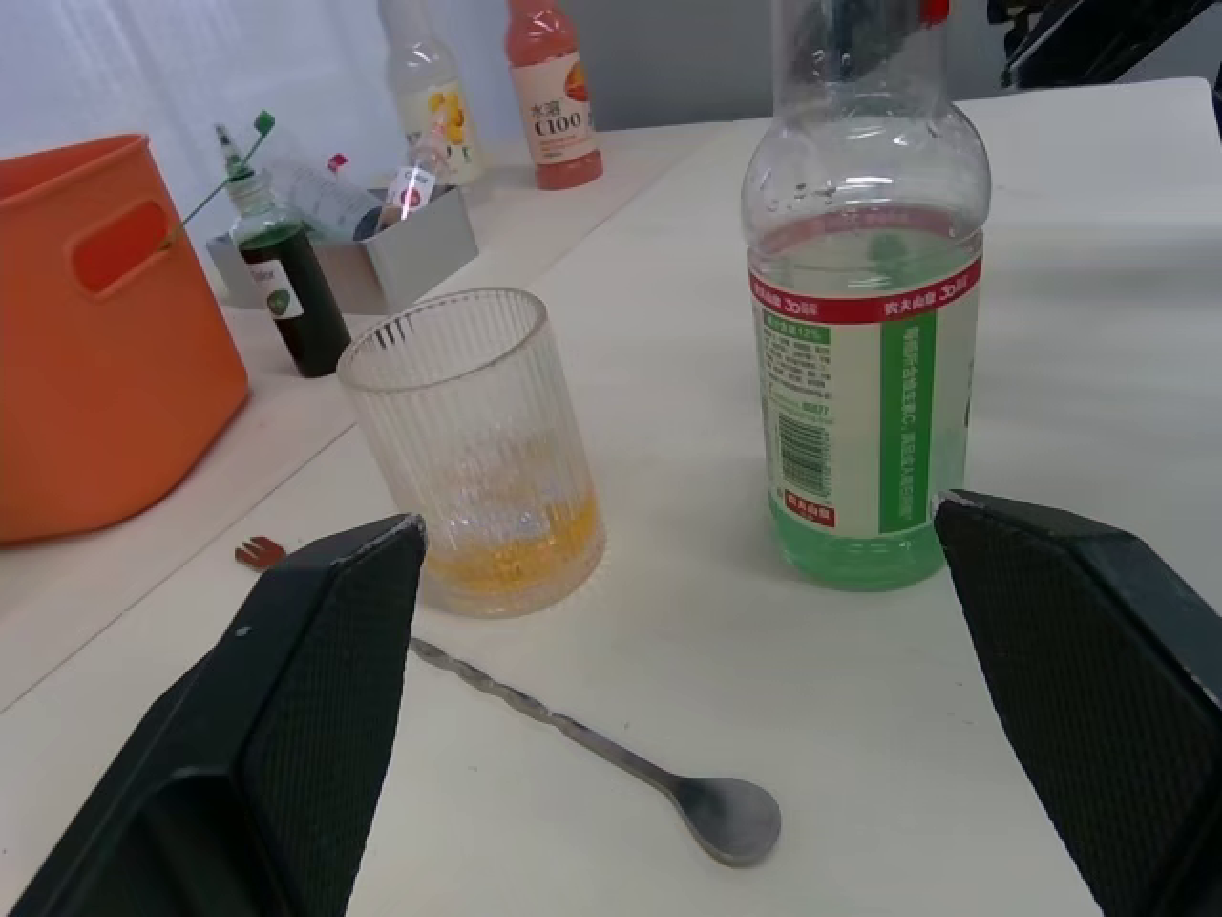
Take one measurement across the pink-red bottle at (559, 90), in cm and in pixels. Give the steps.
Physical size: about 5.9 cm
Edge pixels: (518, 98), (586, 85)
Size in the image = sqrt((586 - 518)^2 + (98 - 85)^2) = 69 px
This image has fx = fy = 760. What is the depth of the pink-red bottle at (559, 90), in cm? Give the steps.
Distance from the camera = focal length * physical size / size in the image = 760 * 5.9 / 69 = 65.0 cm
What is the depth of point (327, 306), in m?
0.44
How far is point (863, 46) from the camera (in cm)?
17.2
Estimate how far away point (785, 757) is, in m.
0.20
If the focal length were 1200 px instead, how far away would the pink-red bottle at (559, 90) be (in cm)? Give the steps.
Distance from the camera = focal length * physical size / size in the image = 1200 * 5.9 / 69 = 102.6 cm
